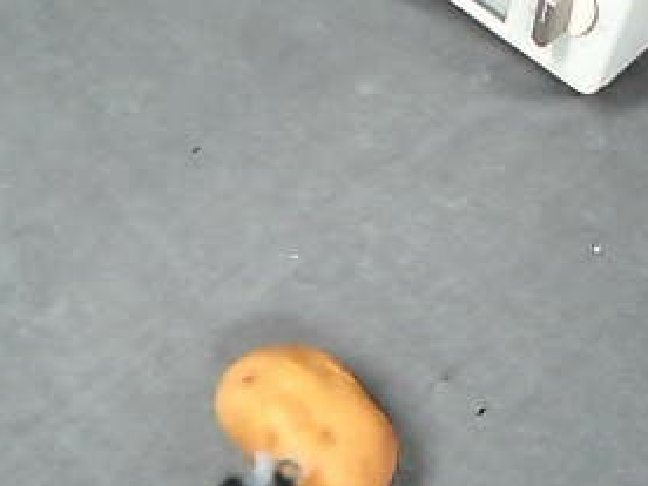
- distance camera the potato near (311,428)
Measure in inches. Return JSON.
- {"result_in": 18.1}
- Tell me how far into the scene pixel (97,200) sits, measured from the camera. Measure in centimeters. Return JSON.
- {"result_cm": 57.4}
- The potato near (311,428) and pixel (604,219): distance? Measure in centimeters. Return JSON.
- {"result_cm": 21.9}
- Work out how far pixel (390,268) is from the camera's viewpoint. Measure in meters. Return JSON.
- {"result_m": 0.562}
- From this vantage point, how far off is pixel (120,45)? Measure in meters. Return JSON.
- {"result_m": 0.627}
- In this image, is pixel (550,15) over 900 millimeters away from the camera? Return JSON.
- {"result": false}
